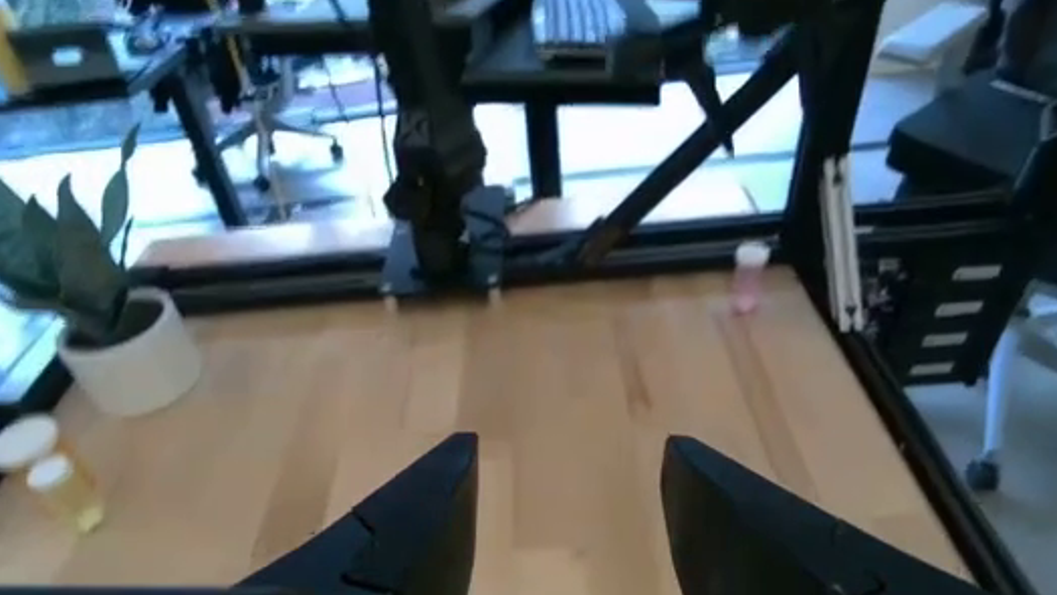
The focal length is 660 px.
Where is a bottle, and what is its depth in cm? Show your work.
Position in the image: (61, 487)
Endpoints: (38, 462), (100, 523)
Apparent span = sqrt((100 - 38)^2 + (523 - 462)^2) = 87 px
Physical span: about 6.5 cm
Distance = focal length * physical span / apparent span = 660 * 6.5 / 87 = 49.3 cm
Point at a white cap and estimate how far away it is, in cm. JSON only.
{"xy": [27, 440], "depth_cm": 47.7}
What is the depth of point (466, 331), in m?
0.63
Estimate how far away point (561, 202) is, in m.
0.80
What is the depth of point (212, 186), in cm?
224.2
